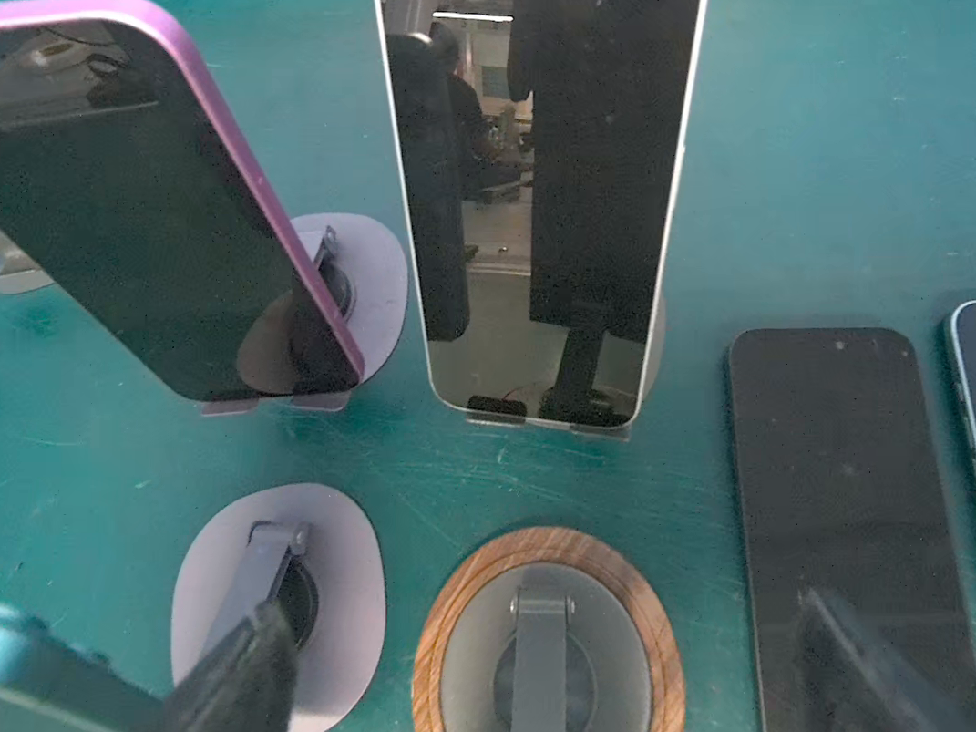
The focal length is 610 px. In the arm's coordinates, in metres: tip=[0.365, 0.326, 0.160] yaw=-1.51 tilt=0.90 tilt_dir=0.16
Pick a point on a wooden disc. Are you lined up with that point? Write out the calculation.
Wooden disc: pixel (530, 545)
Spot straight below the gripper: (570, 600)
Error right in the image ≈ -0.015 m
Error up in the image ≈ 0.016 m
Image right, in the arm's axes = (cos(yaw), sin(yaw)) = (cos(-1.51), sin(-1.51)) = (0.061, -0.998)
Image up, in the arm's axes = (-sin(yaw), cos(yaw)) = (0.998, 0.061)
Move = error right * image right + error up * image up = -0.015 * (0.061, -0.998) + 0.016 * (0.998, 0.061) = (0.015, 0.016) m
Goal = tip + move = (0.365, 0.326) + (0.015, 0.016) = (0.380, 0.342) m
Distance to move = sqrt(0.015^2 + 0.016^2) = 0.022 m
Lined up (within 0.02 m)? 0.022 >= 0.02, so no
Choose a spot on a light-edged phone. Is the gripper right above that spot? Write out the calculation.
Light-edged phone: pixel (56, 101)
Spot straight below the gripper: (570, 600)
Error right in the image ≈ -0.100 m
Error up in the image ≈ 0.092 m
Image right, in the arm's axes = (cos(yaw), sin(yaw)) = (cos(-1.51), sin(-1.51)) = (0.061, -0.998)
Image up, in the arm's axes = (-sin(yaw), cos(yaw)) = (0.998, 0.061)
Move = error right * image right + error up * image up = -0.100 * (0.061, -0.998) + 0.092 * (0.998, 0.061) = (0.086, 0.105) m
Goal = tip + move = (0.365, 0.326) + (0.086, 0.105) = (0.451, 0.431) m
Distance to move = sqrt(0.086^2 + 0.105^2) = 0.136 m
Lined up (within 0.02 m)? 0.136 >= 0.02, so no
